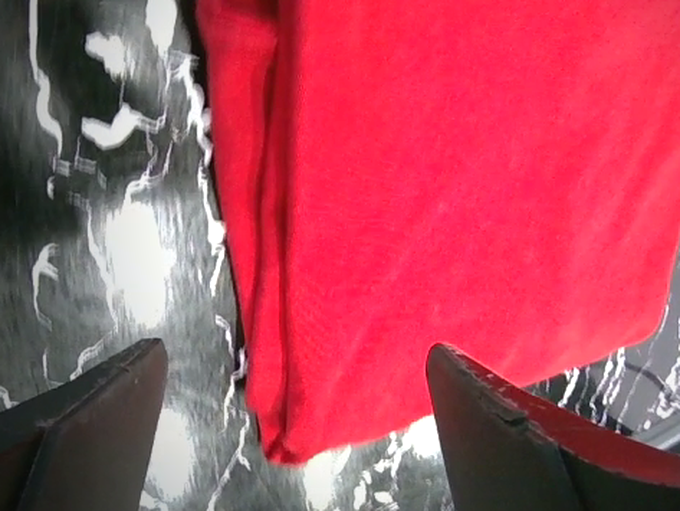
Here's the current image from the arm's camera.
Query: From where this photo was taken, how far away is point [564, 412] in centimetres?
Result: 10
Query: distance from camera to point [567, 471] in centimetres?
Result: 8
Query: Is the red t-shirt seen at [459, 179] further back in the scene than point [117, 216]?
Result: yes
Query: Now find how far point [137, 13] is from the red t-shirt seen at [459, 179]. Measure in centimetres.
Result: 12
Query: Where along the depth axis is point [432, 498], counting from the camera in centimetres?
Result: 35
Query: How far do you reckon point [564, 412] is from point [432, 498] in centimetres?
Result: 28
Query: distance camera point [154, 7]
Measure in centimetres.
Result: 16
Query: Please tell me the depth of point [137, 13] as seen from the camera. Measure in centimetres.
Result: 16
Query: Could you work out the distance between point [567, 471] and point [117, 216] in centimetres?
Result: 15
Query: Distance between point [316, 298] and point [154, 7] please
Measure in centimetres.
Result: 11
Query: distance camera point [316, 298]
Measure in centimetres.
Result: 20
